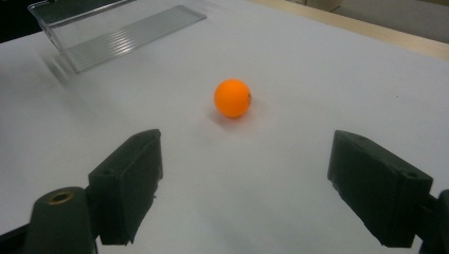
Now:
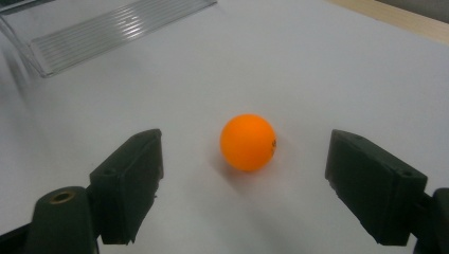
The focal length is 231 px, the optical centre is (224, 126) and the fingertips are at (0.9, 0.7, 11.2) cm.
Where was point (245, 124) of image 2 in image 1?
[230, 84]
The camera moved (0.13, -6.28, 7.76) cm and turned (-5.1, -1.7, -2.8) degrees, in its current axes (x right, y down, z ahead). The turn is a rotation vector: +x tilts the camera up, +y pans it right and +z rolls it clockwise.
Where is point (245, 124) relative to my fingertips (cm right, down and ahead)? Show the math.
Same point in image 1: (230, 84)
Lens distortion: small
Without the rotation = (230, 84) rotated by (5.1, 1.7, 2.8) degrees = (240, 63)
Parallax in y = 63 - 124 = -61 px
Pixels from centre = 63 - 126 = -63 px
Depth = (focal length × move down - pixels from centre × move ahead) / parallax = (231 × (-6.28) - (-63) × 7.76) / (-61) = (-1450.68 - (-488.88)) / (-61) = -961.8 / (-61) = 15.8 cm
Right of the camera = (x - centre x) × depth / focal length = (245 - 224) × 15.8 / 231 = 1.4 cm
Down from the camera = (y - centre y) × depth / focal length = (124 - 126) × 15.8 / 231 = -0.1 cm
Offset = (right, down, depth) - fingertips = (1.4, -0.1, 15.8) - (0.9, 0.7, 11.2) = (0.5, -0.8, 4.6) cm
If I closed now, would that point be between the fingertips? no
